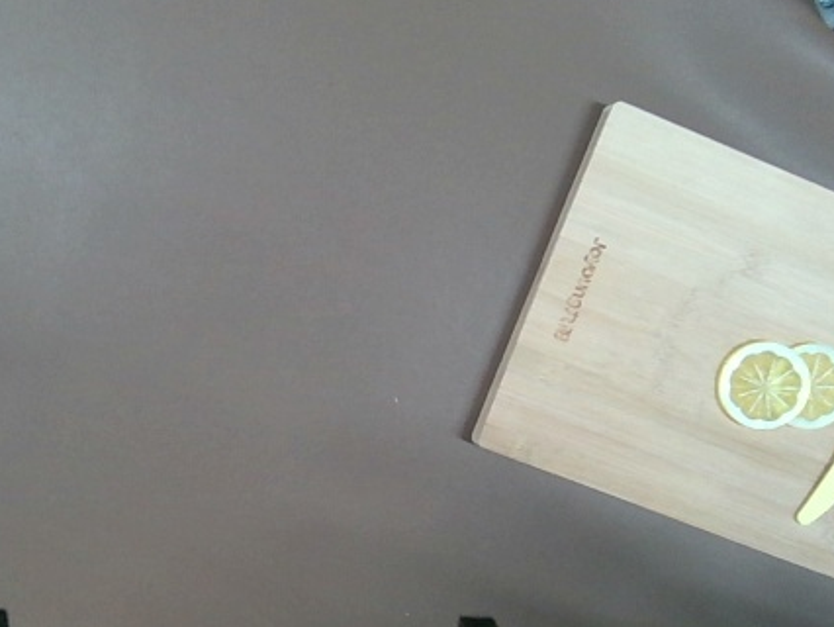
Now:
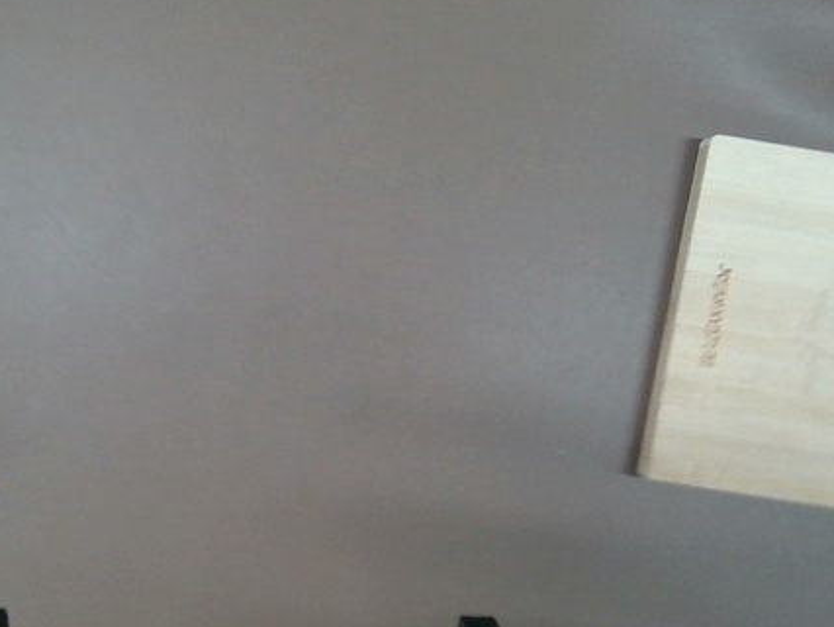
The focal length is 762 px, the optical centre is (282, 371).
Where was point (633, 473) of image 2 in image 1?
[467, 438]
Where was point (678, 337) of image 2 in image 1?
[538, 305]
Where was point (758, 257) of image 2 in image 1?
[636, 239]
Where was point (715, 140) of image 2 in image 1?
[617, 106]
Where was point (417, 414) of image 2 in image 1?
[254, 330]
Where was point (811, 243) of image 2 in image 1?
[691, 236]
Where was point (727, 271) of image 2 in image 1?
[601, 246]
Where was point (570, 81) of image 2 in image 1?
[484, 11]
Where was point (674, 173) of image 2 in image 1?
[571, 133]
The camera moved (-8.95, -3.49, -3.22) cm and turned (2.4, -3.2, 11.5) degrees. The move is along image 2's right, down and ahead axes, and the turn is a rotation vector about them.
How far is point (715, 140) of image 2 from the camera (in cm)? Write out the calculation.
Same point in image 1: (617, 106)
Lens distortion: small
With the camera's turn undone = (617, 106) rotated by (-2.4, 3.2, -11.5) degrees = (605, 69)
Parallax in x = 605 - 715 = -110 px
Pixels from centre = 605 - 282 = 323 px
Depth = (focal length * move right - pixels from centre * move ahead) / parallax = (762 * (-8.95) - 323 * (-3.22)) / (-110) = (-6819.9 - (-1040.06)) / (-110) = -5779.84 / (-110) = 52.5 cm
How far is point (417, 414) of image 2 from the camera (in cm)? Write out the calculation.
Same point in image 1: (254, 330)
Lens distortion: small
With the camera's turn undone = (254, 330) rotated by (-2.4, 3.2, -11.5) degrees = (292, 364)
Parallax in x = 292 - 417 = -125 px
Pixels from centre = 292 - 282 = 10 px
Depth = (focal length * move right - pixels from centre * move ahead) / parallax = (762 * (-8.95) - 10 * (-3.22)) / (-125) = (-6819.9 - (-32.2)) / (-125) = -6787.7 / (-125) = 54.3 cm
